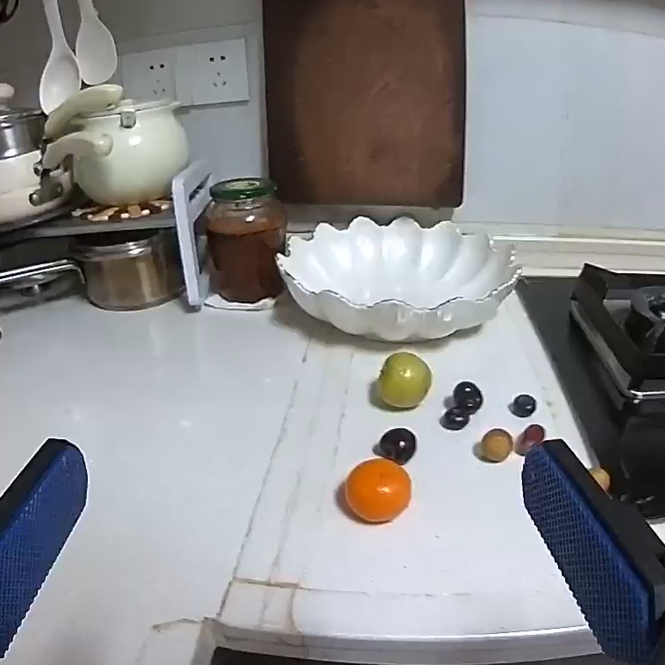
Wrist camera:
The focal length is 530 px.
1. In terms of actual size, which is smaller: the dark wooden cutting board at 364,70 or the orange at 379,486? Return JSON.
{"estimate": "orange"}
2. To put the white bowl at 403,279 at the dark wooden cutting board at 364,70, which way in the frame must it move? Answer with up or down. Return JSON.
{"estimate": "up"}
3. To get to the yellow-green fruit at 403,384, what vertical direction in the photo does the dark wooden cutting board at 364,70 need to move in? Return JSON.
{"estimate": "down"}
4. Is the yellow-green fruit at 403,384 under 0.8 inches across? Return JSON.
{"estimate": false}
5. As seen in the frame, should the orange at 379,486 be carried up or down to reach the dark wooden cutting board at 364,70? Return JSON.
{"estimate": "up"}
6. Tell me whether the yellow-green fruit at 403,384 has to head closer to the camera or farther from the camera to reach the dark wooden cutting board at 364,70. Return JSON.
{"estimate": "farther"}
